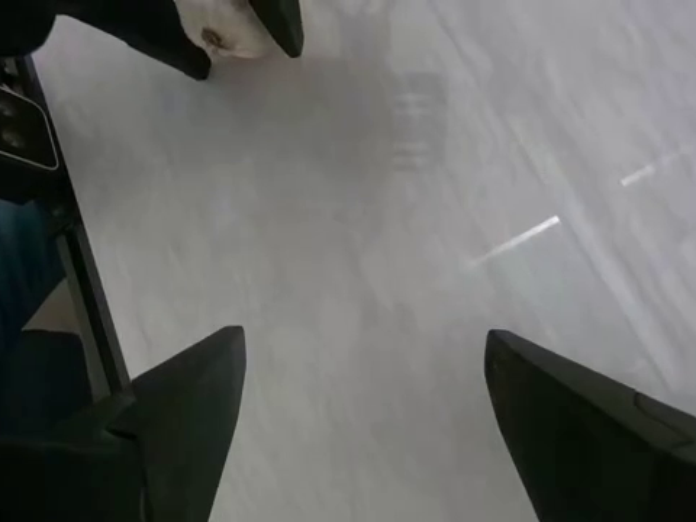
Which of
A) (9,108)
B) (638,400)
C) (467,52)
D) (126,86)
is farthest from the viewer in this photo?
(126,86)

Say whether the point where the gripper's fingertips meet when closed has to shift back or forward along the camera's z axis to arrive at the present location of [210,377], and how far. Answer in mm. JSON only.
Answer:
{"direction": "back", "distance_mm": 31}

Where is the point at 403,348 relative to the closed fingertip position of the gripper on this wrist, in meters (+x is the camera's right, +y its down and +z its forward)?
(0.014, 0.013, 0.060)

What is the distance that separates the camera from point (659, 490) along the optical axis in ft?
0.198

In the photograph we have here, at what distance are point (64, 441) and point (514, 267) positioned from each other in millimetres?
145

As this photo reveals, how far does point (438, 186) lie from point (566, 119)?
50 millimetres

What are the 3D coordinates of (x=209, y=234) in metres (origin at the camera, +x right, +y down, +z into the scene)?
(-0.060, -0.012, 0.199)

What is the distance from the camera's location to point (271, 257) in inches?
7.46

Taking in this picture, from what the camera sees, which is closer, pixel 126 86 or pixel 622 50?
pixel 622 50

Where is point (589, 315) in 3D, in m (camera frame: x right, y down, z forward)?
(0.079, 0.018, 0.156)

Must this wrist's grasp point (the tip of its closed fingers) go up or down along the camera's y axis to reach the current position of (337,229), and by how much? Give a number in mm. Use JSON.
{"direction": "up", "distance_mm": 31}

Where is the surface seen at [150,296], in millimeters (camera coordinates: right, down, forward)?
(-87, 16, 202)

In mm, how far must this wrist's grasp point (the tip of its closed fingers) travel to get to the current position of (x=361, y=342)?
65

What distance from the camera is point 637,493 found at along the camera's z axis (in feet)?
0.209

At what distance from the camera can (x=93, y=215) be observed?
21.7 cm

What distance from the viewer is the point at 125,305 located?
0.204 m

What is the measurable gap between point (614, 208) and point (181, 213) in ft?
0.554

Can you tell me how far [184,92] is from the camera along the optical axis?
0.217 metres

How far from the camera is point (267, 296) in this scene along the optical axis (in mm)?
187

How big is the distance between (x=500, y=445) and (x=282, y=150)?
140 millimetres

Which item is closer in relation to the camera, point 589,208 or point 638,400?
point 638,400

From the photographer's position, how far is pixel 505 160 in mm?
172

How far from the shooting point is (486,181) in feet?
0.566

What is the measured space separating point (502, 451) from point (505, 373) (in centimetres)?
7.3

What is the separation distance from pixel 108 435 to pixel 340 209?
13.9 centimetres

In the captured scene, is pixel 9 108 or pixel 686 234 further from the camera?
pixel 9 108

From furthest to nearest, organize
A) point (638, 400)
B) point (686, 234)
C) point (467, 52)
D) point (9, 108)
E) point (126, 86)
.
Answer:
point (126, 86) > point (9, 108) > point (467, 52) > point (686, 234) > point (638, 400)
